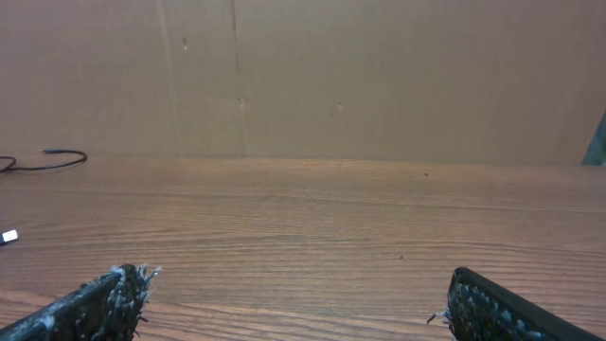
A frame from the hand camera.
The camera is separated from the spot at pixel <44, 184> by five hundred fifty-two millimetres.
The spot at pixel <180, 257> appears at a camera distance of three hundred seventy-two millimetres.
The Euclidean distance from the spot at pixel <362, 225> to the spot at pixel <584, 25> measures four hundred ninety-five millimetres.
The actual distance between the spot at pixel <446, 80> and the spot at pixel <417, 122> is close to ninety millimetres.
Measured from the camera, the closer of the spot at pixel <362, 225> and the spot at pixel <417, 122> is the spot at pixel <362, 225>.
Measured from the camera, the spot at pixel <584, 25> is four hundred ninety-six millimetres away.
